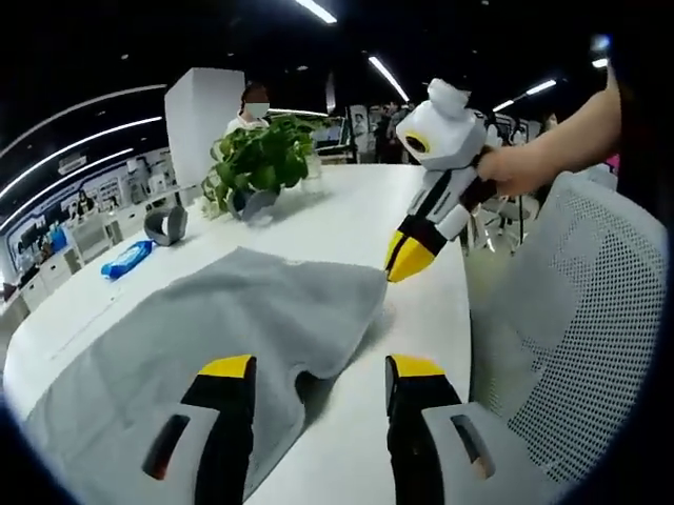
Estimate the true distance between point (511, 235) and point (262, 104). I need it in inches.
Answer:
106.5 in
Estimate the true distance between point (462, 324) and point (454, 103). I need it in inches.
Answer:
8.7 in
Estimate the true distance between point (195, 123) and point (266, 419). I need it in inches.
Answer:
133.1 in
